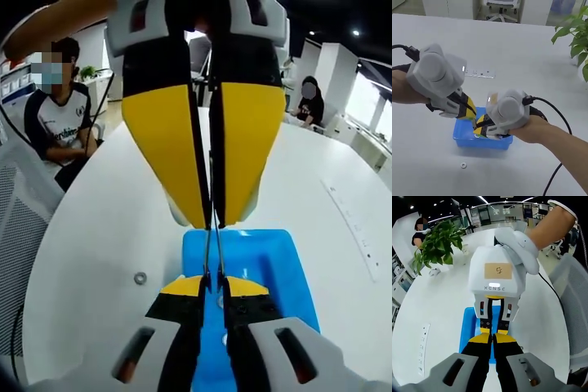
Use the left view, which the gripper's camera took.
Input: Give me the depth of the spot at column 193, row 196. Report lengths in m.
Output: roughly 0.054 meters
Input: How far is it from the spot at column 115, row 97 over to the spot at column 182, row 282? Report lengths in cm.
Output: roughly 444.2 centimeters
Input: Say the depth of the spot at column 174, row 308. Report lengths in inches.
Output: roughly 2.7 inches
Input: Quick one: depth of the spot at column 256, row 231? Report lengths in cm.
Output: roughly 17.6 centimeters
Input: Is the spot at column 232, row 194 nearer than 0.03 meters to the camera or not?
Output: no
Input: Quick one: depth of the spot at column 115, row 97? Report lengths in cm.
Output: roughly 330.4 centimeters
